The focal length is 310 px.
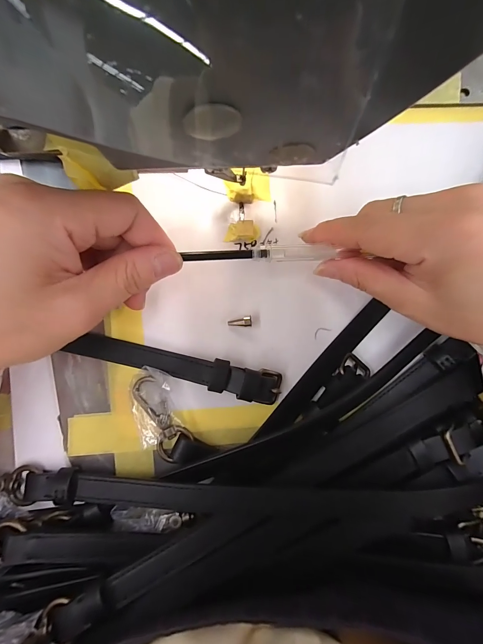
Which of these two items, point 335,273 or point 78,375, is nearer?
point 335,273

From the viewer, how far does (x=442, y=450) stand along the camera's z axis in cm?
18.0

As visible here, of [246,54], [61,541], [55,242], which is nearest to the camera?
[246,54]

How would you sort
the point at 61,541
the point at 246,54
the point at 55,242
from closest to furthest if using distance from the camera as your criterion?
the point at 246,54, the point at 55,242, the point at 61,541

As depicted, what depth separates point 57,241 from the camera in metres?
0.112

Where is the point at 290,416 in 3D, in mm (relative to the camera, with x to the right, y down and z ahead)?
(31, 61, 195)

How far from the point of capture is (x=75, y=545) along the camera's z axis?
0.172m

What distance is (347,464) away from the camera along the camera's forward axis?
18.4 cm

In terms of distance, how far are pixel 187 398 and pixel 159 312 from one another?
0.195 feet

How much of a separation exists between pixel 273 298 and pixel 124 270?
101mm

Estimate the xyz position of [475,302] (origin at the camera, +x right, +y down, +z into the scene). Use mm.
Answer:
(102, -9, 134)

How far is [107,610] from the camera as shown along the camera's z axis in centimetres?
15.6

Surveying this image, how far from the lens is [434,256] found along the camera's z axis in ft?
0.423

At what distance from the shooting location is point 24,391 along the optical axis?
0.195m

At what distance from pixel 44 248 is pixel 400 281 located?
15.7 centimetres

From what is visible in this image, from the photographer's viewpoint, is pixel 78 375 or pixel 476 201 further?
pixel 78 375

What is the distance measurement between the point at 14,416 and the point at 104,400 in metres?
0.057

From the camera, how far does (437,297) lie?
5.60 inches

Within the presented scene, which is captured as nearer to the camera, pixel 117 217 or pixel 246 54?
pixel 246 54

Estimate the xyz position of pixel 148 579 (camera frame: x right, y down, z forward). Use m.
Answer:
(-0.050, 0.137, 0.163)

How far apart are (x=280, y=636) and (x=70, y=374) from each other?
0.180 meters

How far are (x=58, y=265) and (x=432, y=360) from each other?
21.7cm

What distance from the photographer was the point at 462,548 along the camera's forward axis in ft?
0.563
